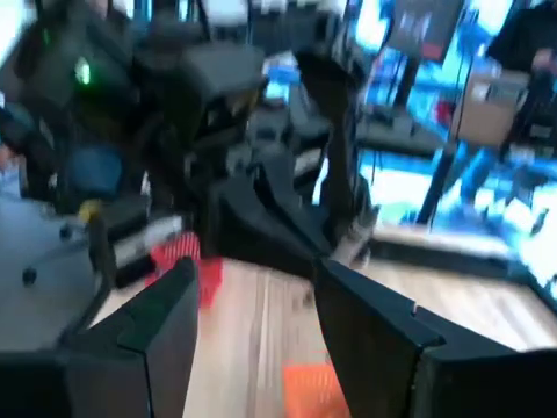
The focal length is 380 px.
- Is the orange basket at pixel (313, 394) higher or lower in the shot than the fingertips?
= lower
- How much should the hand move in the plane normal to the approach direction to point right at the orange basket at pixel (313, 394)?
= right 84mm / down 277mm
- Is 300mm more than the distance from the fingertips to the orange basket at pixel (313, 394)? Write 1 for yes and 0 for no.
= 0
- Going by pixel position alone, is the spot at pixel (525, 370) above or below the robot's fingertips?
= below
